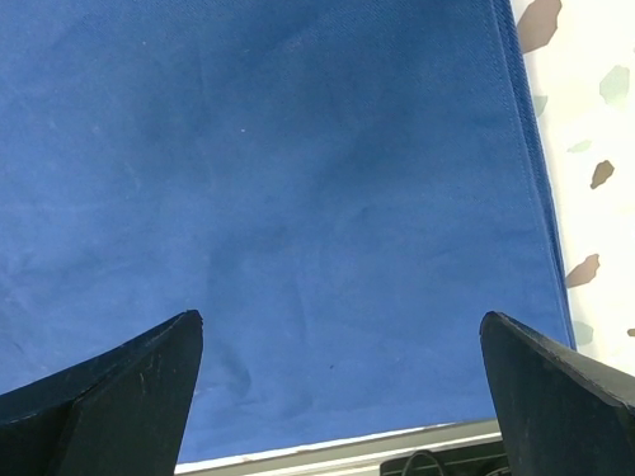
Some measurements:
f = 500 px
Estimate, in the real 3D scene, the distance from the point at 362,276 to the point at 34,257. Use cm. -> 14.3 centimeters
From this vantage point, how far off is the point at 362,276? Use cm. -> 22.5 centimeters
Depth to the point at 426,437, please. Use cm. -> 33.8 centimeters
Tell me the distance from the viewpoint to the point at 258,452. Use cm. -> 35.0 centimeters
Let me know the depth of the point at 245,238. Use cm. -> 21.0 centimeters
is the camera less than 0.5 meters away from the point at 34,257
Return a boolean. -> true
